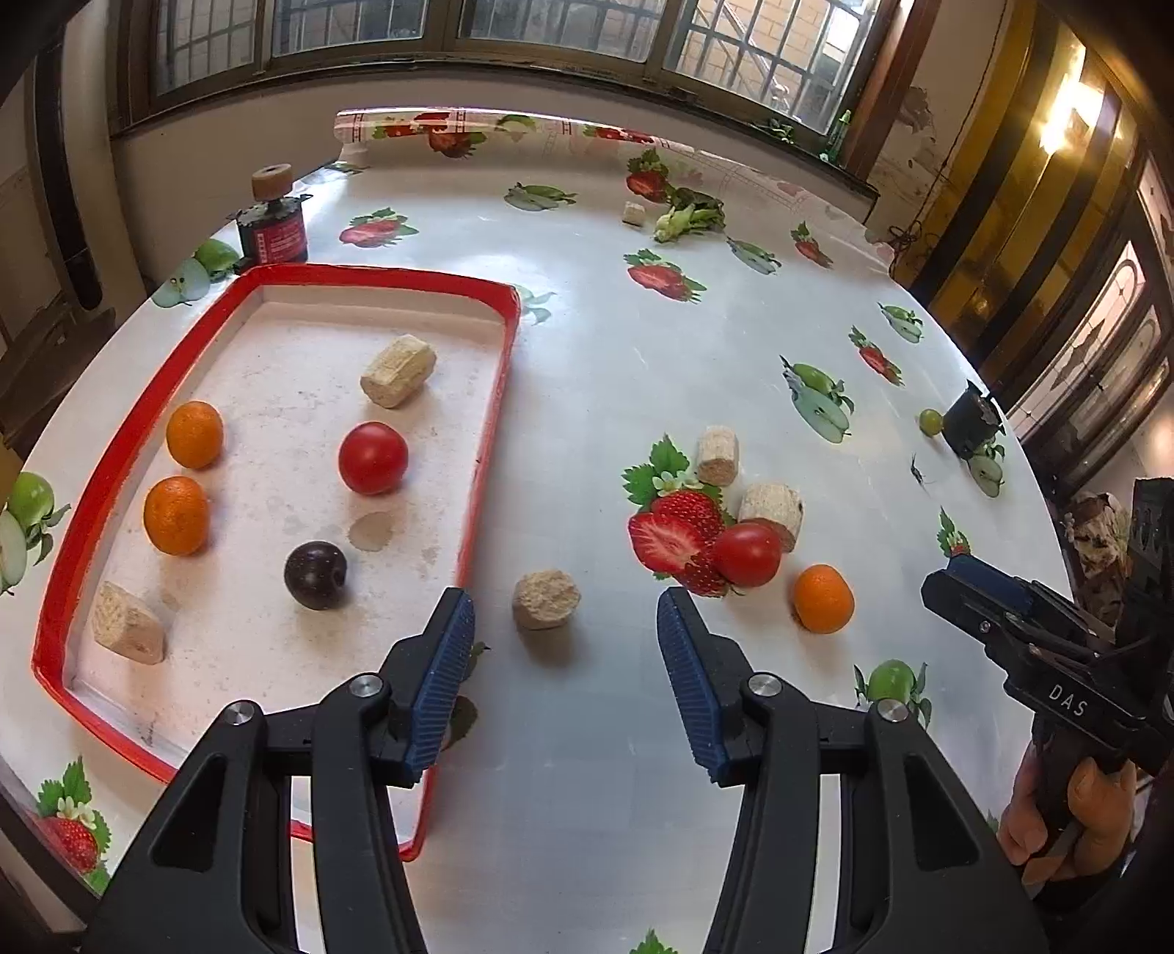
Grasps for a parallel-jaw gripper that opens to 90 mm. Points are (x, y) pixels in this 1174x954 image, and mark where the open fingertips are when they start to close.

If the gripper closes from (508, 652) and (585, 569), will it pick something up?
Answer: Yes

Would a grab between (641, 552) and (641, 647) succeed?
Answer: No

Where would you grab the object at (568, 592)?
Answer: [[535, 559], [550, 654]]

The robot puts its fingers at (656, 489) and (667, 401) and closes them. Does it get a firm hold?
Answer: No

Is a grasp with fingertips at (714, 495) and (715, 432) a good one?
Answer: Yes

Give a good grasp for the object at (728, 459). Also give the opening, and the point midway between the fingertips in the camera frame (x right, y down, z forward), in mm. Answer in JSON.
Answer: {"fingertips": [[668, 443], [754, 477]], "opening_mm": 56, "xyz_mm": [85, -12, 247]}

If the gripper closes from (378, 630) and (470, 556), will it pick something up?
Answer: No

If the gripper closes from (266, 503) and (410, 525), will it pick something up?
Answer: No

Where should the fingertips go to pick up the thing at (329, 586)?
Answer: [[278, 618], [366, 547]]

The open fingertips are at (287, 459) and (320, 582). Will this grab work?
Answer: No

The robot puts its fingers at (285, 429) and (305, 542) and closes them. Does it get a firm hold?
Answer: No

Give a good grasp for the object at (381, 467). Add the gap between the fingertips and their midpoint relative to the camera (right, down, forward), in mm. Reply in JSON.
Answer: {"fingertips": [[323, 487], [431, 458]], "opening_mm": 54, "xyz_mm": [-87, -4, 199]}

